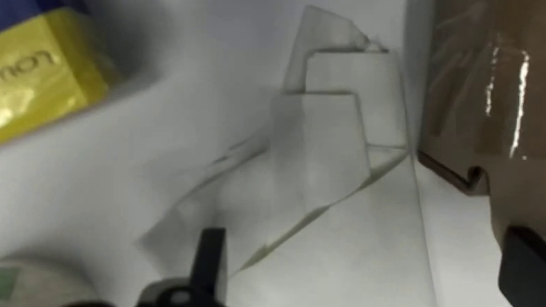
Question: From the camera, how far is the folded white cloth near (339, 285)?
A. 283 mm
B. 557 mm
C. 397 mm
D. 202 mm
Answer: D. 202 mm

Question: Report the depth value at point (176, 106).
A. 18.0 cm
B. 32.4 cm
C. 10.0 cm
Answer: A. 18.0 cm

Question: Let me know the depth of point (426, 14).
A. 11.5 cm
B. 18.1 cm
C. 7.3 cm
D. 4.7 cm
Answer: B. 18.1 cm

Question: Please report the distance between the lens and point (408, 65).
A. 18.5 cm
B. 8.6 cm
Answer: A. 18.5 cm

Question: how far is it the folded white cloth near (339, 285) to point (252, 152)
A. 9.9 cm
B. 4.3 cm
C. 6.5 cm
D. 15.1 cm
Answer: C. 6.5 cm

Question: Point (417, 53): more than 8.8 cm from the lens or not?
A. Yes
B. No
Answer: A. Yes

